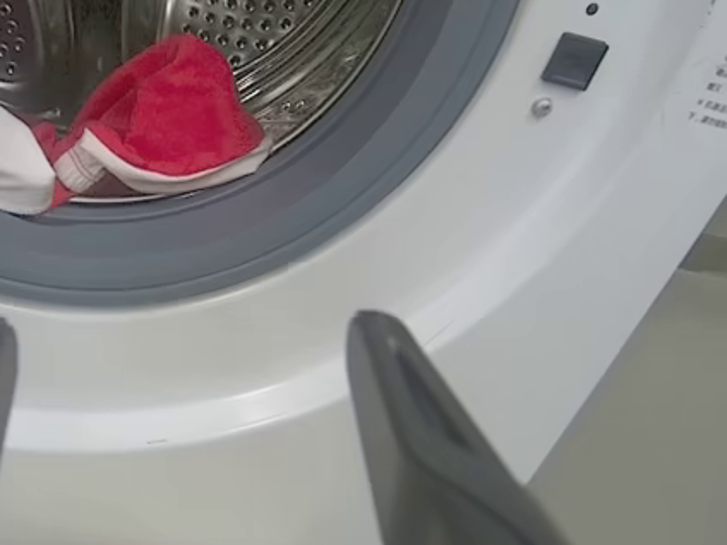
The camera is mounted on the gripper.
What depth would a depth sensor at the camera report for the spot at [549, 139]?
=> 0.367 m
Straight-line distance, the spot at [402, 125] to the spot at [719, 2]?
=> 0.120 m
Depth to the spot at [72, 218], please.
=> 0.351 m
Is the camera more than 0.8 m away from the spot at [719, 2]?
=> no
